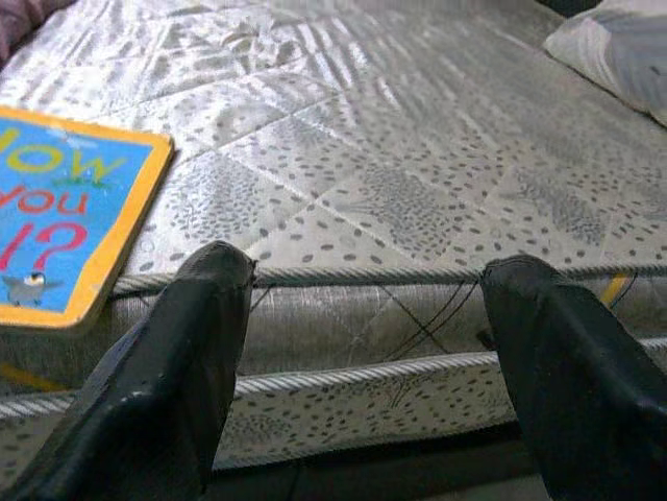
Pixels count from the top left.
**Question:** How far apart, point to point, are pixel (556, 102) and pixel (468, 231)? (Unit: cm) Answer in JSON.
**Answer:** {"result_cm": 41.3}

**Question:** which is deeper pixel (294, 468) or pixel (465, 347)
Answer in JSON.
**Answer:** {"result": "pixel (294, 468)"}

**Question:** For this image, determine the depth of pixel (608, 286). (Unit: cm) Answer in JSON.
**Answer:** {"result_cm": 32.9}

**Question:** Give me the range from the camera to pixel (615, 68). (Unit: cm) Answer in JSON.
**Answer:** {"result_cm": 69.9}

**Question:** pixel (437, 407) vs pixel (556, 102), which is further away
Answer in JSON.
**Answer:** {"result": "pixel (556, 102)"}

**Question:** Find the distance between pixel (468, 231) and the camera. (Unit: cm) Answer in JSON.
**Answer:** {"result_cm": 33.1}

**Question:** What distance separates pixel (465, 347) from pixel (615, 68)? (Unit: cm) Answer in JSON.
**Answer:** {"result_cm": 65.0}

